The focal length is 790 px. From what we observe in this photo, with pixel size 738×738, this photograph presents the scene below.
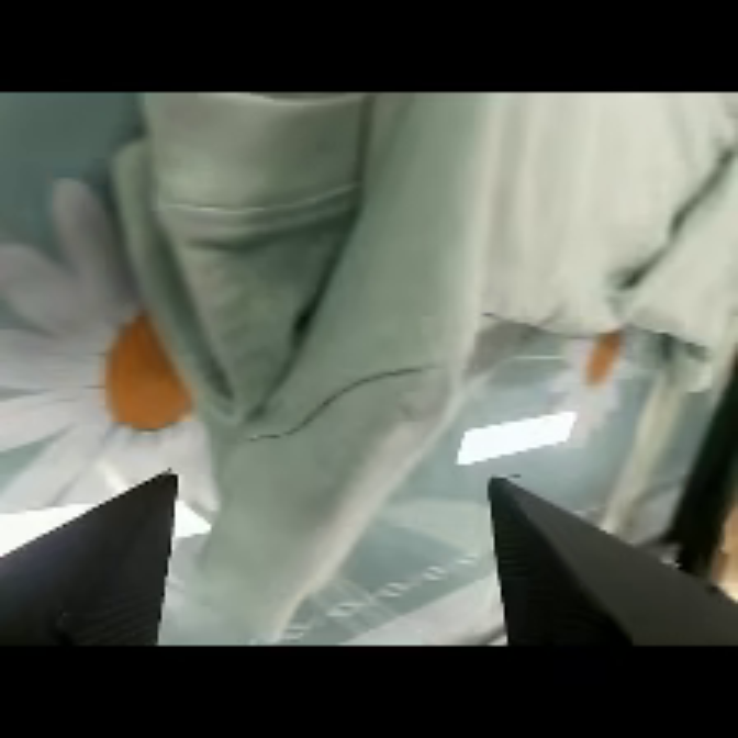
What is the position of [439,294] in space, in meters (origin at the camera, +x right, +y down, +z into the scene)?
(0.025, -0.022, 0.202)

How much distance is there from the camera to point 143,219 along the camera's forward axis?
0.657 feet

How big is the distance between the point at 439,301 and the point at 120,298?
0.268ft

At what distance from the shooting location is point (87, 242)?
191 mm

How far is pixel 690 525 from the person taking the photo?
2.499ft

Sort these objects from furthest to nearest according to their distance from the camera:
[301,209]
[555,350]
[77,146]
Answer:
[555,350] → [301,209] → [77,146]

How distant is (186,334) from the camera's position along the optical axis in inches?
8.67

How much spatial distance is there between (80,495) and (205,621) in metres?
0.081

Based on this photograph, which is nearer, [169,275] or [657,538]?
[169,275]

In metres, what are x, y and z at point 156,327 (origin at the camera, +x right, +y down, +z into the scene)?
(-0.051, -0.015, 0.215)

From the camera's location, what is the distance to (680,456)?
686 millimetres

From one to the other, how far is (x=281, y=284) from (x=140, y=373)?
0.160 feet

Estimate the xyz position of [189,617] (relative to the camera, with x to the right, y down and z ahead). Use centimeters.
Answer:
(-5.2, 8.0, 26.7)

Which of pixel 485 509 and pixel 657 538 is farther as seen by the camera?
pixel 657 538

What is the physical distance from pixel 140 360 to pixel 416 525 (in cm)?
19.1

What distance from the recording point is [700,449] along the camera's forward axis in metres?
0.727

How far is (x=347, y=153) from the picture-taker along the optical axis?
0.237 metres

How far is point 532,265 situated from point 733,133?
0.229 metres

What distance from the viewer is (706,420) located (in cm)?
70.5

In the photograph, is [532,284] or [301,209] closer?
[301,209]

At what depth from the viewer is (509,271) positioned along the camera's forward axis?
0.300m

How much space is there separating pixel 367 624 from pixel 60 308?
230mm

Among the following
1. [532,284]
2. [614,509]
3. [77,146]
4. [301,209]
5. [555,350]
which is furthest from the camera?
[614,509]
